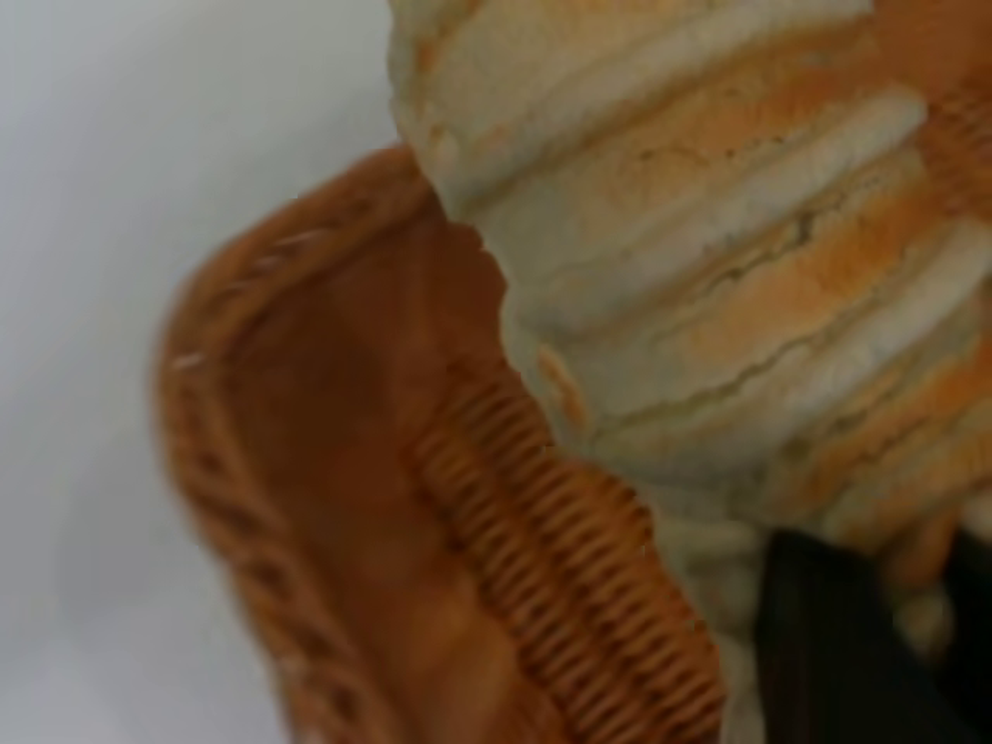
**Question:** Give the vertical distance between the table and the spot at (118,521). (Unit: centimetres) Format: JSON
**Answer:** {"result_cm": 0.0}

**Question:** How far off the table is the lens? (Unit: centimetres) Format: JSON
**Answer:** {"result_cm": 28.0}

